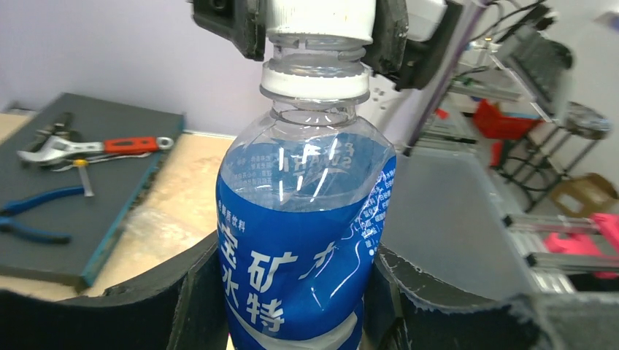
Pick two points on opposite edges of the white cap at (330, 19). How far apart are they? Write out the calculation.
Real span ≈ 2.7 cm
Endpoints: (267, 18), (373, 21)
Span in pixels = √((373 − 267)² + (21 − 18)²) = 106 px
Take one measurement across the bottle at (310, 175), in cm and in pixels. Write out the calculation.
Real span ≈ 5.5 cm
Endpoints: (218, 175), (393, 175)
Span in pixels = 393 − 218 = 175 px
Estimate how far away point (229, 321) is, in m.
0.105
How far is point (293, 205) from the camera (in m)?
0.081
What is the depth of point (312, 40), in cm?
7.7
